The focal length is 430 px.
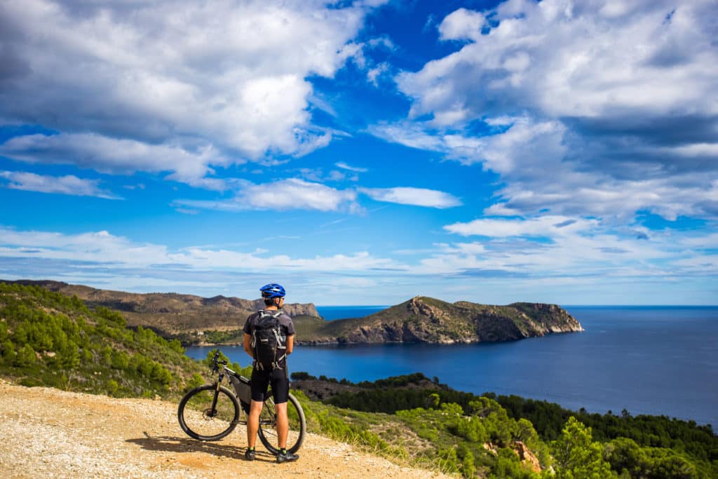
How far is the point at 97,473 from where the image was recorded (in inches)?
246

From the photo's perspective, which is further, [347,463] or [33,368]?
[33,368]

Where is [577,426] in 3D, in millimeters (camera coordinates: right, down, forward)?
(18912, 16150, 37188)

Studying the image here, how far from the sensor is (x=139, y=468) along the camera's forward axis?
648 centimetres

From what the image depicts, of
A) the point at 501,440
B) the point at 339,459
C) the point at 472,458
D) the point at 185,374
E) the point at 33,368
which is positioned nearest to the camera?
the point at 339,459

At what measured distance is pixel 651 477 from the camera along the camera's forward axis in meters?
38.2

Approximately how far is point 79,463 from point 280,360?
3437mm

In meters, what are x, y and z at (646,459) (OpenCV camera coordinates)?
(25.93, 19.77, 38.69)

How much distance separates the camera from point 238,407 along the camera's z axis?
770cm

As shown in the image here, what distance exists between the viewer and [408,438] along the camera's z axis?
1008 inches

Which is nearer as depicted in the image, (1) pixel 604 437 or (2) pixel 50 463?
(2) pixel 50 463

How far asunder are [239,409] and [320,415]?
7.58 metres

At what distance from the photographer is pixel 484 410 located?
4712cm

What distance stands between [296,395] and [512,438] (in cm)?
1765

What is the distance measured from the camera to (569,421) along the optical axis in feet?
131

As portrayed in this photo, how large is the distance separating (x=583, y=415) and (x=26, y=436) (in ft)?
236

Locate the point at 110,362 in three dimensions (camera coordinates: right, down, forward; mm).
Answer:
(-9767, 4849, 16875)

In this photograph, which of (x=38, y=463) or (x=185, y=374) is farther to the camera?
(x=185, y=374)

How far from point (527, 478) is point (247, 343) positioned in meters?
23.8

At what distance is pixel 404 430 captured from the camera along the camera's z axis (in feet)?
88.5

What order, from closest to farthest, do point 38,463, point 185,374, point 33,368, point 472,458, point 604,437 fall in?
point 38,463
point 33,368
point 185,374
point 472,458
point 604,437

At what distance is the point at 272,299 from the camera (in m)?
6.92

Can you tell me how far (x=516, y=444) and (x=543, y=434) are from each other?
30.9 meters
